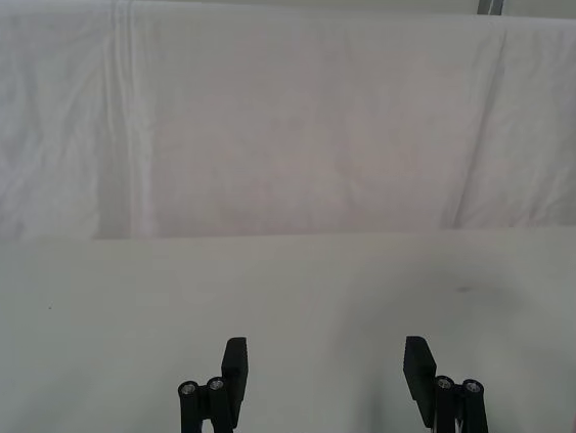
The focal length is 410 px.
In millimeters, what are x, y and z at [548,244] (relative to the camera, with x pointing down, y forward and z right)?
(38, 538, 356)

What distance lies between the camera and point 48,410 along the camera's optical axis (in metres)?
0.313

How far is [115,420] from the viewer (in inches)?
11.94

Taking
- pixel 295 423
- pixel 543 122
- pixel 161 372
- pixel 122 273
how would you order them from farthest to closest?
pixel 543 122 → pixel 122 273 → pixel 161 372 → pixel 295 423

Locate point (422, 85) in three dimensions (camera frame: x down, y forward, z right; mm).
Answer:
(-176, 534, 180)

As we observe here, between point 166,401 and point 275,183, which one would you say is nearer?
point 166,401

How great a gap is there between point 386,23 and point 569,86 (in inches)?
11.28

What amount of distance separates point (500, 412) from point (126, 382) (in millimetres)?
294

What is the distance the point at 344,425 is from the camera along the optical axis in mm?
298

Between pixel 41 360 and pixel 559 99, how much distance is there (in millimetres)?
698

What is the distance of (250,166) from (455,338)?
342 millimetres

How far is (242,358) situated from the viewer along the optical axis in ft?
0.549

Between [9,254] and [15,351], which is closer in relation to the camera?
[15,351]

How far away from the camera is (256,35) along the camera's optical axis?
0.491 m

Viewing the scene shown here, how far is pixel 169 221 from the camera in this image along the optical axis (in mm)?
601

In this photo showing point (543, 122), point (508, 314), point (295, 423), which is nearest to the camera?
point (295, 423)

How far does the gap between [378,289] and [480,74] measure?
0.329 meters

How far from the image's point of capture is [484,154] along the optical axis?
588 mm

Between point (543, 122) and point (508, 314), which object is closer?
point (508, 314)

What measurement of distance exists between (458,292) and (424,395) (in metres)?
0.322

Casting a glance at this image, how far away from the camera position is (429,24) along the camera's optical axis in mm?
500

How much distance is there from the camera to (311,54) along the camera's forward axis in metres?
0.507

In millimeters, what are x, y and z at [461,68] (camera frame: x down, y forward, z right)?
(-198, 527, 232)
